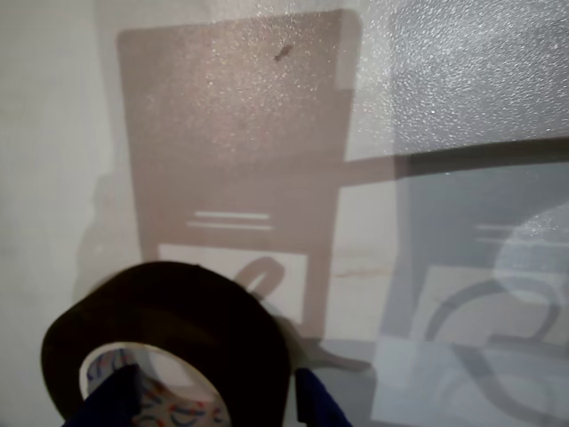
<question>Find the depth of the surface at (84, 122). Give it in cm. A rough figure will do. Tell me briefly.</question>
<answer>I'd say 9cm.</answer>
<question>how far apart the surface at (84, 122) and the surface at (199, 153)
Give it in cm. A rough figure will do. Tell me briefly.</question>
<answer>It comes to 5cm.</answer>
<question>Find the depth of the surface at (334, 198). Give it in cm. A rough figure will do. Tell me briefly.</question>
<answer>8cm or so.</answer>
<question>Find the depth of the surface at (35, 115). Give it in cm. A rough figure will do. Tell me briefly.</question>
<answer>9cm, roughly.</answer>
